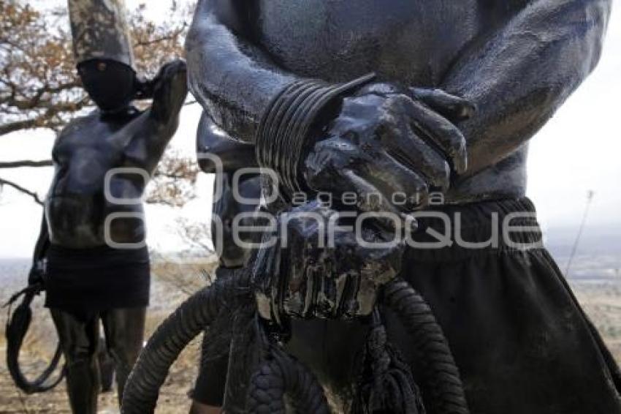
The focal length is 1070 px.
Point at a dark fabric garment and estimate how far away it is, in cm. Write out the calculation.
Position in the image: (96, 279)
Endpoints: (45, 279), (150, 278)
Size in pixels = sqrt((150 - 45)^2 + (279 - 278)^2) = 105 px
Real size: about 36.0 cm
Depth = focal length * real size / size in pixels = 1070 * 36.0 / 105 = 366.9 cm
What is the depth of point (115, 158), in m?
3.67
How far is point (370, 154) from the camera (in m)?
1.07
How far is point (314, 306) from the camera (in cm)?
104.5
